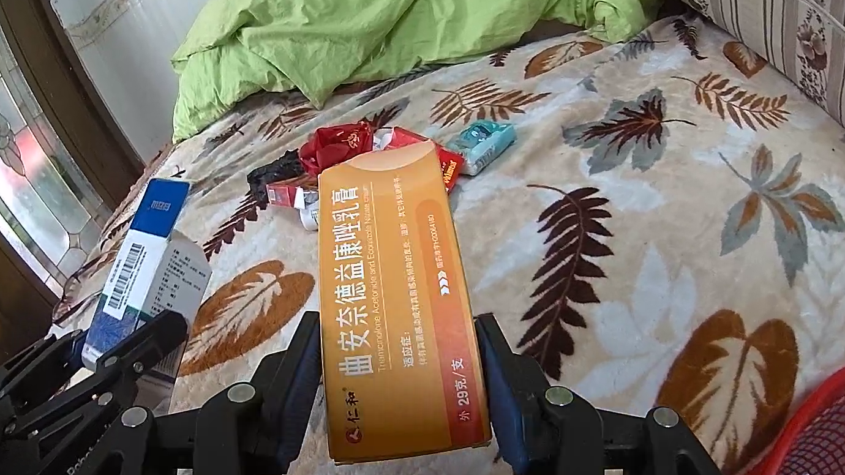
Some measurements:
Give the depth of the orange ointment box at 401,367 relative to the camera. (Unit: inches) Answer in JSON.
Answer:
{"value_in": 3.8}
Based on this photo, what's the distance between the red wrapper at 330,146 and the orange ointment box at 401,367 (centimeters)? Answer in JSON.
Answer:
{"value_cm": 30.0}
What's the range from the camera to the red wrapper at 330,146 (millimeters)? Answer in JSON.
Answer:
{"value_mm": 366}
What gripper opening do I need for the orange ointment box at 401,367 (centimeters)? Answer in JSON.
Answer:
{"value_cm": 4.4}
